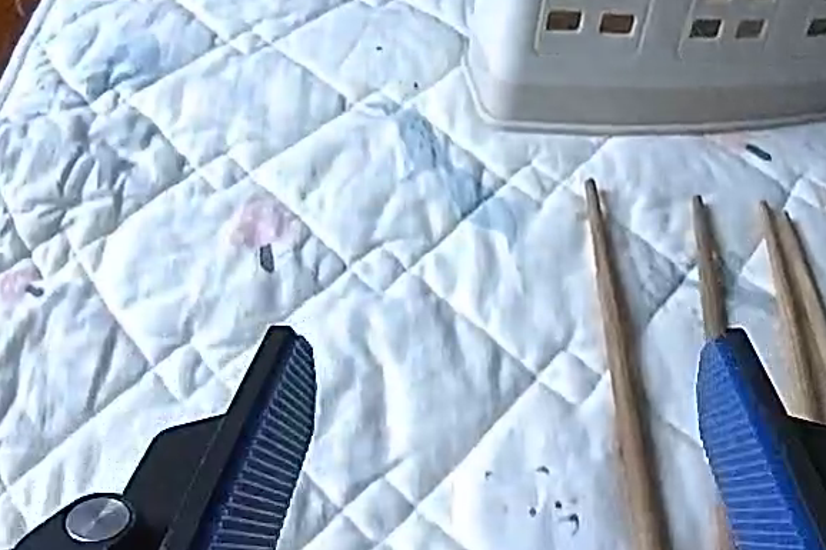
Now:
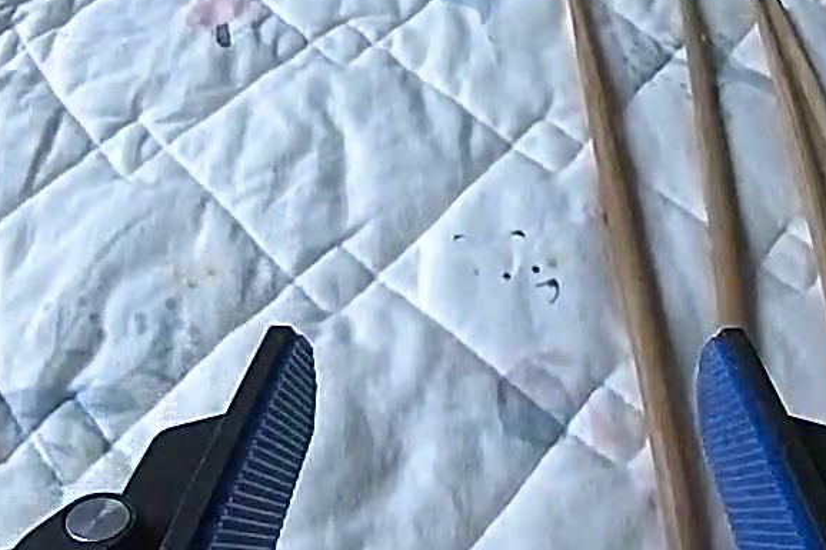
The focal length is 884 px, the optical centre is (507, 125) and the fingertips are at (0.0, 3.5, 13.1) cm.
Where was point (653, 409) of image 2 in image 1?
out of view
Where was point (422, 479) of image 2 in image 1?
out of view
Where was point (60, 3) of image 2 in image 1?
[108, 210]
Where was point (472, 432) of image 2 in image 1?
out of view
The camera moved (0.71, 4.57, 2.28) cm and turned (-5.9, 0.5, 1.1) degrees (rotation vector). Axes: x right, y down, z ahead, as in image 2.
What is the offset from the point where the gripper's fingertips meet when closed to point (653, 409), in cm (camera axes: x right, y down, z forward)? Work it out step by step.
Same point in image 1: out of view, so can't triangulate
Depth ≈ 19.2 cm
Right of the camera ≈ 3.3 cm
Down from the camera ≈ 6.5 cm
From the fingertips = (right, down, depth) − fingertips = (3.3, 6.5, 19.2) − (0.0, 3.5, 13.1) = (3.3, 3.0, 6.1) cm
If I closed now, would that point be between the fingertips? no
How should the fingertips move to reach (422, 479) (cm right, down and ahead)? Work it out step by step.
Same point in image 1: out of view, so can't triangulate
Depth ≈ 17.6 cm
Right of the camera ≈ -1.8 cm
Down from the camera ≈ 7.5 cm
From the fingertips = (right, down, depth) − fingertips = (-1.8, 7.5, 17.6) − (0.0, 3.5, 13.1) = (-1.8, 4.0, 4.5) cm
If I closed now, would that point be between the fingertips? no
